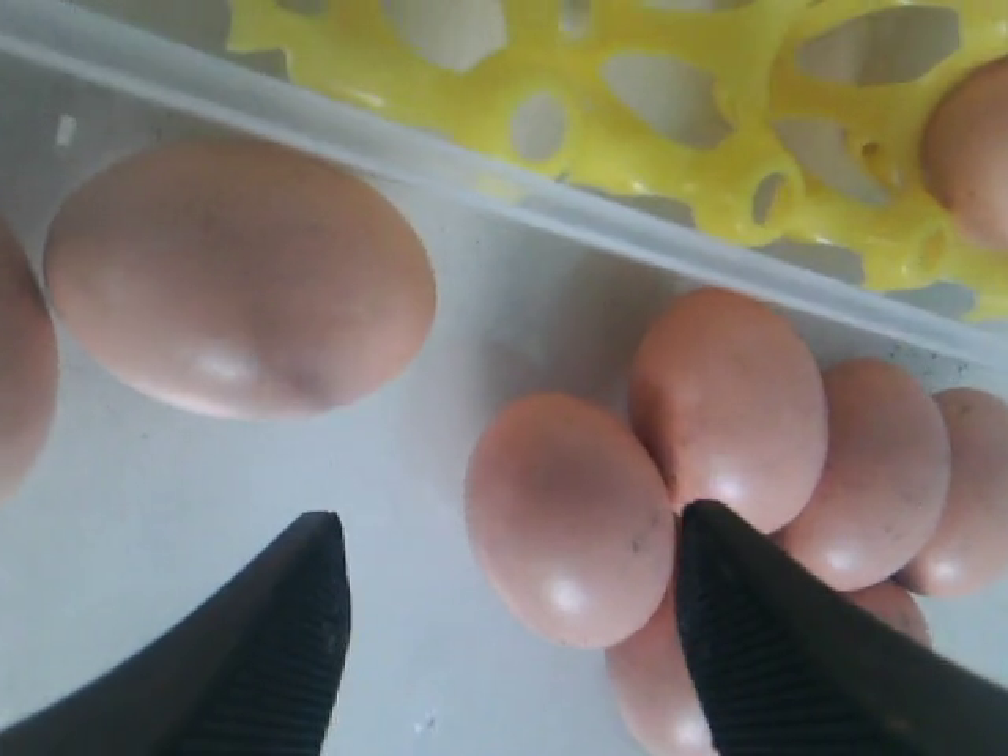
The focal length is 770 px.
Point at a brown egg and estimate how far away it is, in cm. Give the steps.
Pixel: (232, 274)
Endpoints: (240, 139), (240, 416)
Apparent span = 416 − 139 = 277 px
Physical span ≈ 4.1 cm
Depth = focal length × physical span ÷ apparent span = 770 × 4.1 ÷ 277 = 11.4 cm
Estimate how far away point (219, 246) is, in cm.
10.6
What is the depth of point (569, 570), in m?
0.146
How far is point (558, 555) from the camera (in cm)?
14.5
